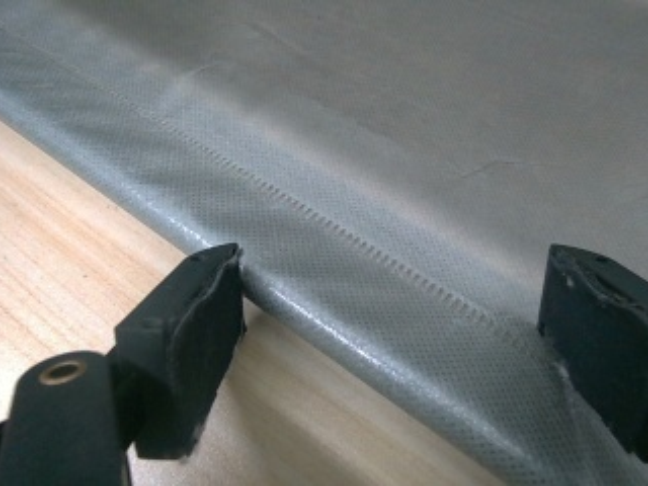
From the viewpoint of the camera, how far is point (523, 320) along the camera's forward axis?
0.296 ft

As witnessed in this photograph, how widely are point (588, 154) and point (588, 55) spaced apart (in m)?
0.057

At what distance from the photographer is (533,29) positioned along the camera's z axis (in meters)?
0.159

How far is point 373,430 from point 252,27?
0.150 m

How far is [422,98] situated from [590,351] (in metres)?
0.094

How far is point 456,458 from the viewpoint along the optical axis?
0.253 feet

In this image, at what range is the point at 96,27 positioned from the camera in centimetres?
17.6

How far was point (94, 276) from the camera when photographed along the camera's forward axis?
0.396ft

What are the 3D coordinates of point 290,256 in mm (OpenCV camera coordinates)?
(-7, 3, 101)

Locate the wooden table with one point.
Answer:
(33, 231)

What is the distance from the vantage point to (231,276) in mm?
87

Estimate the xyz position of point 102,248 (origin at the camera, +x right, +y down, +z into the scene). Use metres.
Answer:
(-0.061, 0.001, 0.125)

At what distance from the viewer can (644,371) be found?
6.0 cm

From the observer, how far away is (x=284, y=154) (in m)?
0.126

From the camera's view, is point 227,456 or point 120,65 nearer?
point 227,456

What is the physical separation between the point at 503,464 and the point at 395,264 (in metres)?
0.044

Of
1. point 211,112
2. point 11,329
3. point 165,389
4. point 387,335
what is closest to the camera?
point 165,389

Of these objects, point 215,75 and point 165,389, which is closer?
point 165,389
